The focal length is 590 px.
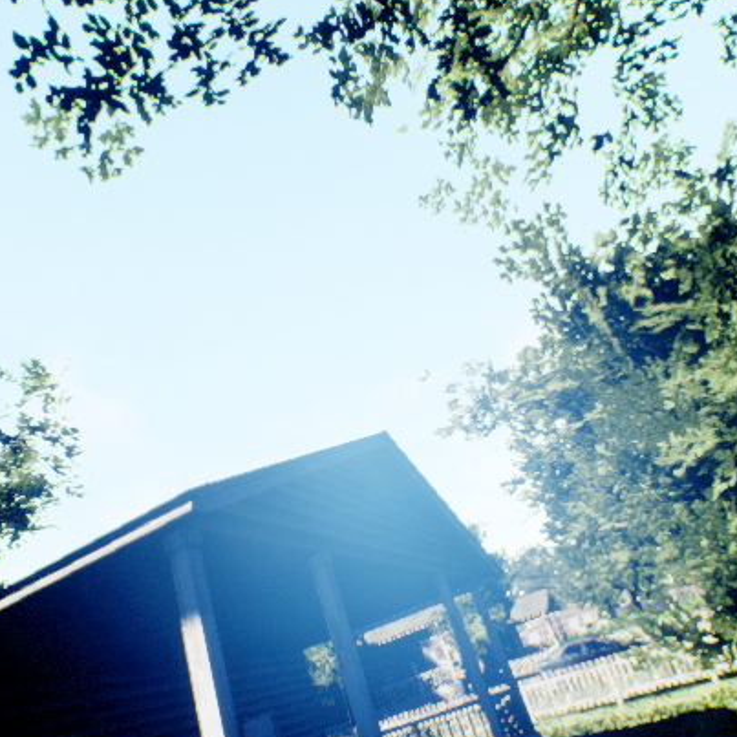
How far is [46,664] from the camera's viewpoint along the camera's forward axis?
7.47 meters

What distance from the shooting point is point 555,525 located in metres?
20.4

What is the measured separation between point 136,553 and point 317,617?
680cm

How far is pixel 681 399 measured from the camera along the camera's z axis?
16.3ft

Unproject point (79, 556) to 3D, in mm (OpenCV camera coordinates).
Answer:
(-2376, 1568, 4617)

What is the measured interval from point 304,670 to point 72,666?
748 centimetres

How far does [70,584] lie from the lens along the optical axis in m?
5.22

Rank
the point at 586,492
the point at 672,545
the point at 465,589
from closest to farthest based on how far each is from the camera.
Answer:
the point at 672,545 < the point at 465,589 < the point at 586,492

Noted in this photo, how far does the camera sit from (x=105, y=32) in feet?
4.10

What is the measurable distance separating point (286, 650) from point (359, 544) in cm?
720

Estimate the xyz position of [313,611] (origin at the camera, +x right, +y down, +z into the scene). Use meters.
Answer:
(-1.02, 4.55, 10.33)

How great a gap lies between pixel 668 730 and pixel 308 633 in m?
8.57

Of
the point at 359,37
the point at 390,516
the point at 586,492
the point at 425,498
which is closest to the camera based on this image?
the point at 359,37

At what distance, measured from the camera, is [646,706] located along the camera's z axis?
16.0 m

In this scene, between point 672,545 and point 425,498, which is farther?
point 425,498

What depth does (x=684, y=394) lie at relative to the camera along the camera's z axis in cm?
493

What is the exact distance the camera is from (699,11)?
345cm

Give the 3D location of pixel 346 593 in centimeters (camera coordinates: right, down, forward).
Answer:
(-39, 399, 981)

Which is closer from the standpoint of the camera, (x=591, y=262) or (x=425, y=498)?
(x=591, y=262)

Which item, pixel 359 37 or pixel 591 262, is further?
pixel 591 262

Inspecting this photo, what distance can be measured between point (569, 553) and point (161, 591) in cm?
1646

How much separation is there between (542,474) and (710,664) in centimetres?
1658

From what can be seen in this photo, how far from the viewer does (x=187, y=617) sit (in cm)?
461
